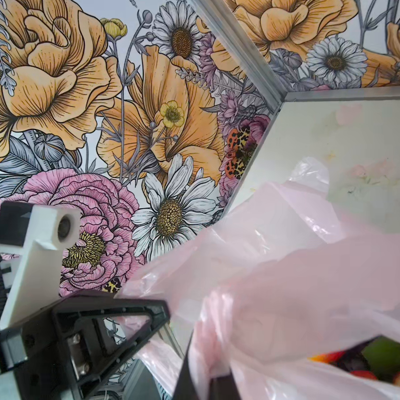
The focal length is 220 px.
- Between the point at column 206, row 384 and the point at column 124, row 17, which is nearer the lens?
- The point at column 206, row 384, it seems.
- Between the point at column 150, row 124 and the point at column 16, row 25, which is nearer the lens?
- The point at column 16, row 25, it seems.
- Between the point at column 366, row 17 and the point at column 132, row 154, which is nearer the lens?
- The point at column 366, row 17, it seems.
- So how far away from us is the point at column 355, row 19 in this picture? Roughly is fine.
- Maybe 391 mm.
